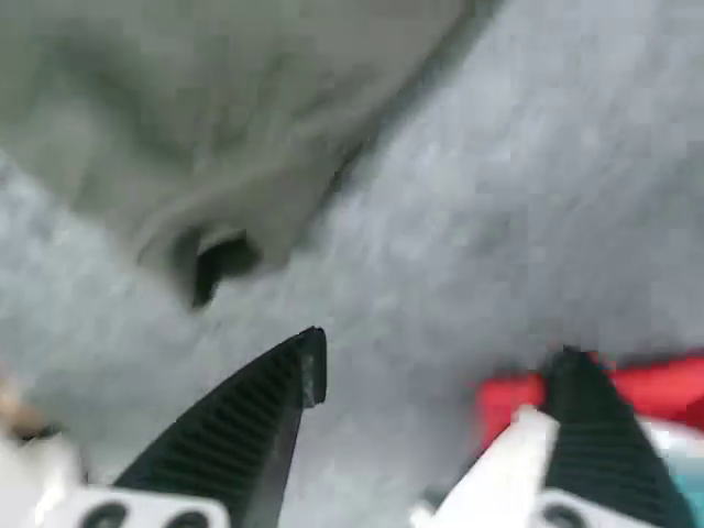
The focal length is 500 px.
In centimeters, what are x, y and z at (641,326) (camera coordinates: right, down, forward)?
(11.0, 2.5, 18.7)

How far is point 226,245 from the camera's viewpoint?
0.18 meters

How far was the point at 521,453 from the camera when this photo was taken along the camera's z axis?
17.6 centimetres

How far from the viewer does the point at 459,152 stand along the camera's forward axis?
0.16 metres

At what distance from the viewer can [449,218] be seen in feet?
0.56

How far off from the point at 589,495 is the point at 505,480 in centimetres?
11.2

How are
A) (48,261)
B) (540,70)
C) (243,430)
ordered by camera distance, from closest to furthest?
(243,430) < (540,70) < (48,261)

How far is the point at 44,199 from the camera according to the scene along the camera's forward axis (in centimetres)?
18.0

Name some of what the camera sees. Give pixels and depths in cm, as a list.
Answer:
- red garment (660, 385): 18.2 cm

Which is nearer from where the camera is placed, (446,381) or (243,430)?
(243,430)

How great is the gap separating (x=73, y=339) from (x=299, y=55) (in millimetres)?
148

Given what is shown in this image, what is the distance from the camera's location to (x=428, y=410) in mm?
211

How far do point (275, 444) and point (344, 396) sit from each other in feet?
0.39

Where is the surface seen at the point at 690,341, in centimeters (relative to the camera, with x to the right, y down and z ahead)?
(13.0, 3.1, 18.9)

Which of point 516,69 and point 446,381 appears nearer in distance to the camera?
point 516,69

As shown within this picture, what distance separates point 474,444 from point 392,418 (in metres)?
0.04

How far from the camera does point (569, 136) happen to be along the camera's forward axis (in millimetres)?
158

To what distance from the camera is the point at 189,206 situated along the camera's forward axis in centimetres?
16.8
